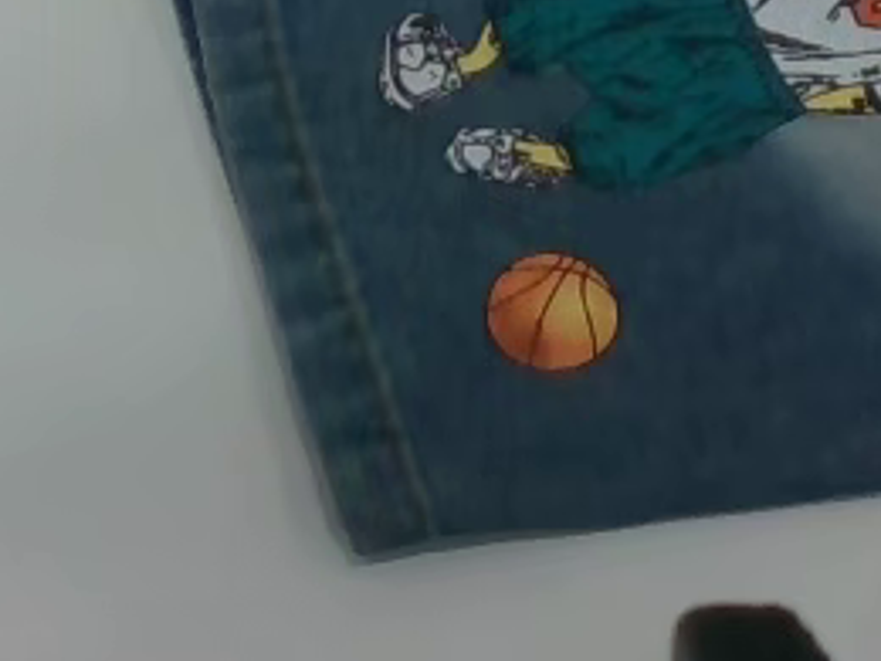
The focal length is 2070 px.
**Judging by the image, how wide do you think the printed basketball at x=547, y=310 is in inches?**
1.0

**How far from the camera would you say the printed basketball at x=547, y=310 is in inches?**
16.8

